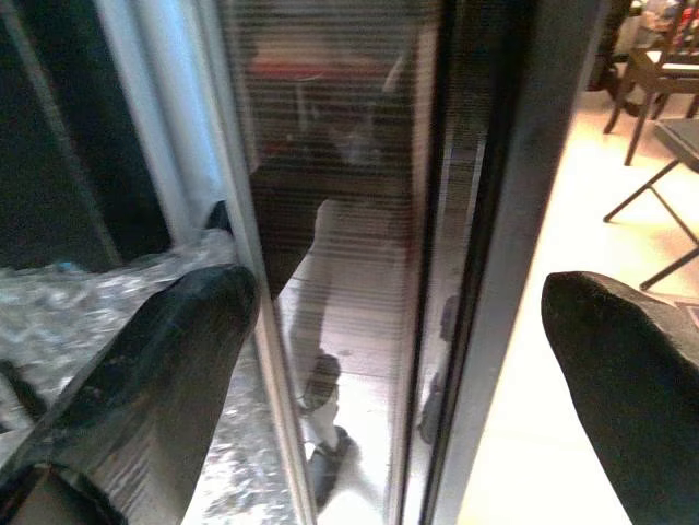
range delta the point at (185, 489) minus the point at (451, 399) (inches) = -2.5
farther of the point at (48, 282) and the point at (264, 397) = point at (264, 397)
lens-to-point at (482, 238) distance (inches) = 3.6
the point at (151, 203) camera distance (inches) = 3.7
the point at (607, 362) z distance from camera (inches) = 3.0
